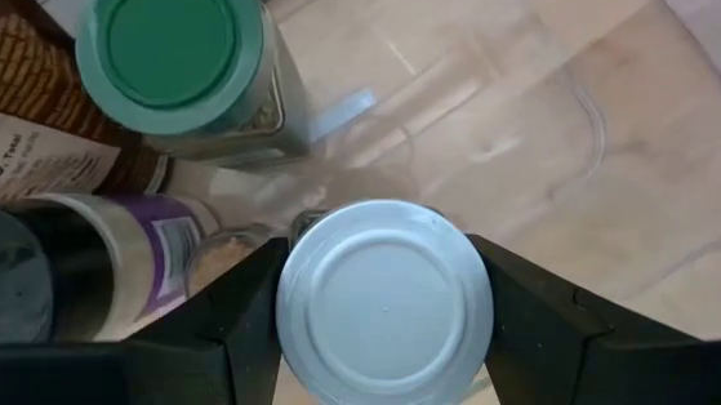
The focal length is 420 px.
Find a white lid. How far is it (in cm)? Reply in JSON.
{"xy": [385, 296], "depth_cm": 8.3}
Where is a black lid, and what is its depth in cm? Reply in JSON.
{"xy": [14, 276], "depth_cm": 9.0}
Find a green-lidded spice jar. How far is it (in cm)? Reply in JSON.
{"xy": [190, 74], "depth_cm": 9.1}
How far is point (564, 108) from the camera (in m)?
0.198
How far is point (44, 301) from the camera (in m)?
0.089
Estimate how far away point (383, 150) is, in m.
0.200
